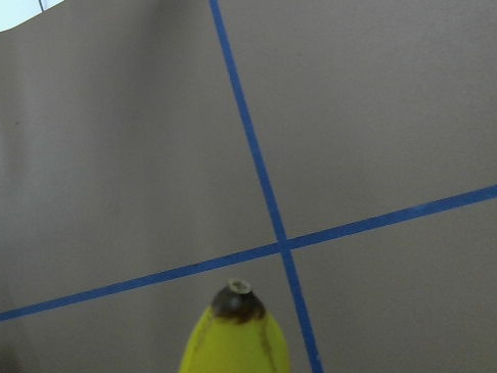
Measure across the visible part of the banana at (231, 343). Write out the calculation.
Actual span ≈ 2.8 cm
Opposite edges: (187, 343), (285, 343)
Apparent span = 285 − 187 = 98 px
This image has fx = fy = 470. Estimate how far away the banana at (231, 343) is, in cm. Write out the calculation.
Depth = focal length × actual span ÷ apparent span = 470 × 2.8 ÷ 98 = 13.4 cm
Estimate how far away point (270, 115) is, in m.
0.494
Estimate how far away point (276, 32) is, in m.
0.511
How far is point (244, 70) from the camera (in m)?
0.517
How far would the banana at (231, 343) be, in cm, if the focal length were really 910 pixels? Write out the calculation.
Depth = focal length × actual span ÷ apparent span = 910 × 2.8 ÷ 98 = 26.0 cm
